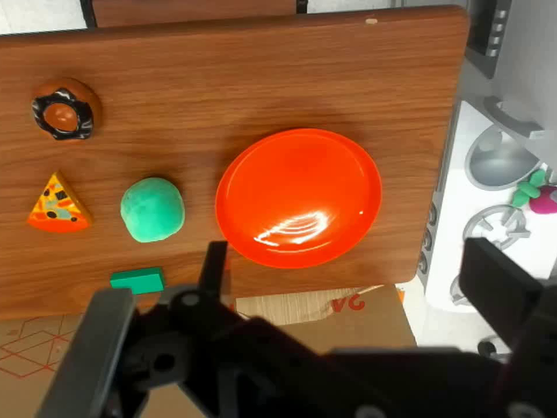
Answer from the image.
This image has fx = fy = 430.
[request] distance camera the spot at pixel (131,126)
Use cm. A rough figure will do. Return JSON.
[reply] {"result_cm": 41}
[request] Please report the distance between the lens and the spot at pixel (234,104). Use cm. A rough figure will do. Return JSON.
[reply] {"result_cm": 41}
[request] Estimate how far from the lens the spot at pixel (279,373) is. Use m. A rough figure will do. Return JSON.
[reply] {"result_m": 0.08}
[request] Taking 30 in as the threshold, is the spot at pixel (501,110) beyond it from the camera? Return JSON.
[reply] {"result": false}
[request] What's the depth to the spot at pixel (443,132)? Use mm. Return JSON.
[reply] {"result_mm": 452}
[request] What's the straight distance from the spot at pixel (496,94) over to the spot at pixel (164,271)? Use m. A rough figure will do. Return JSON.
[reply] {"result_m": 0.56}
